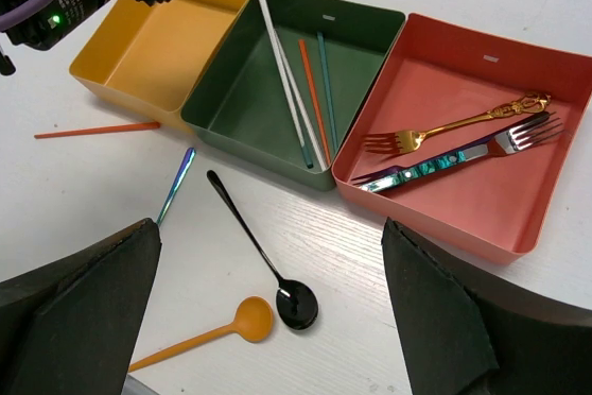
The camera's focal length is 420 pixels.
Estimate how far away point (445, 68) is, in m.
0.468
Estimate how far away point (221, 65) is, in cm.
48.6
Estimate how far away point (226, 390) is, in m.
0.396
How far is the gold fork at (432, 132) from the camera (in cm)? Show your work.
Real size ≈ 19.3 cm
Edge pixels: (365, 149), (548, 103)
Size in the image = √((548 - 365)² + (149 - 103)²) = 189 px
Distance from the camera = focal length × real size / size in the image = 420 × 19.3 / 189 = 42.9 cm
